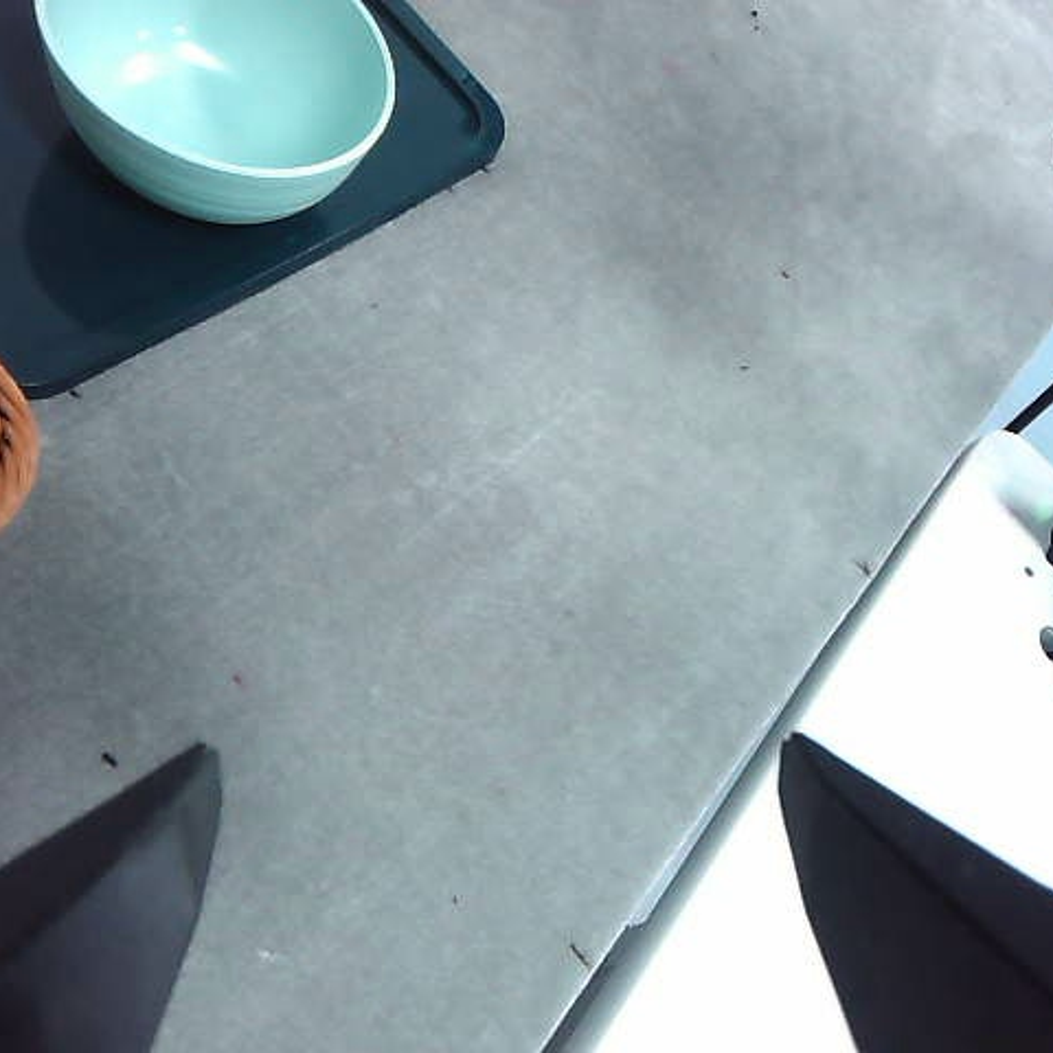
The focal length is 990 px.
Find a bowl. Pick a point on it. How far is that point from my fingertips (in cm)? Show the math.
Where the fingertips would meet: at (511, 767), depth ≈ 12.3 cm
Bowl: at (216, 102), depth ≈ 40.1 cm
Ahead = object depth - fingertip depth = 40.1 - 12.3 = 27.8 cm
Right of the fingertips ≈ -11.6 cm
Down from the fingertips ≈ -20.0 cm
Distance = √(ahead² + right² + down²) = √(27.8² + (-11.6)² + (-20.0)²) = 36.2 cm
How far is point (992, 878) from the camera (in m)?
0.086
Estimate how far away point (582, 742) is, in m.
0.354
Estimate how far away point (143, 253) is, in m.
0.361
